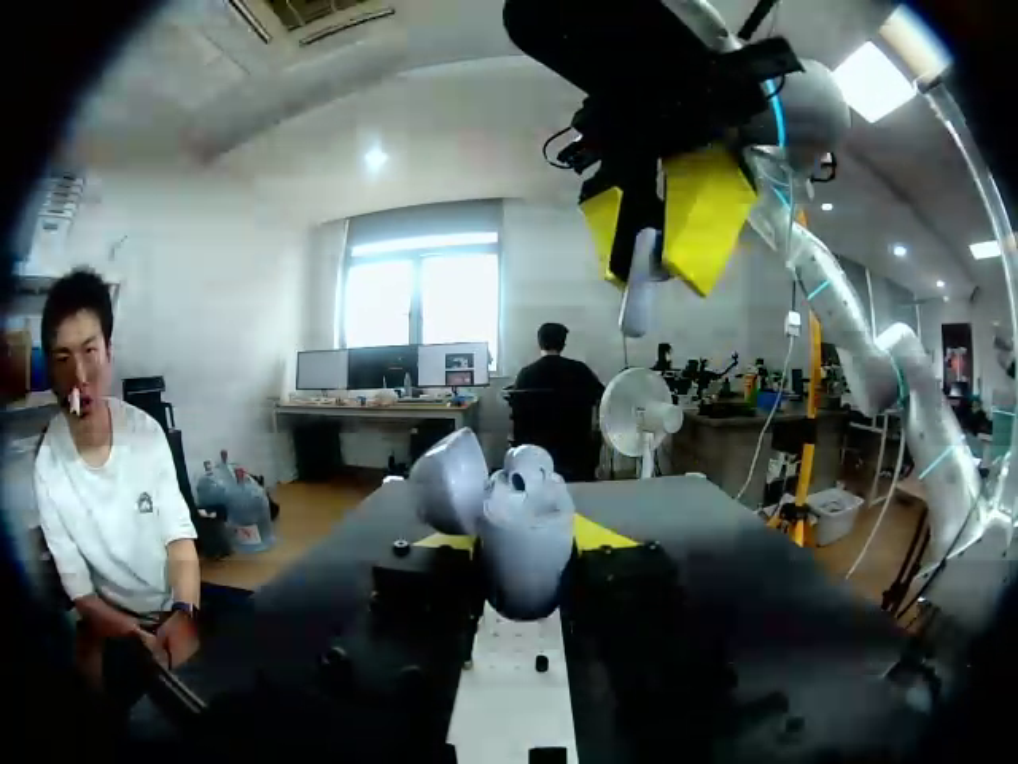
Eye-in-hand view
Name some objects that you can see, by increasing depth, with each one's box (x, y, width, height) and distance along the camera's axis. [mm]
white electric fan: [600, 368, 82, 111], 1157 mm
office desk: [670, 404, 176, 104], 1334 mm
black office chair: [503, 387, 97, 95], 1851 mm
office desk: [272, 401, 207, 46], 2154 mm
computer monitor: [296, 350, 52, 40], 2438 mm
computer monitor: [347, 345, 71, 45], 2458 mm
computer monitor: [418, 342, 72, 45], 2484 mm

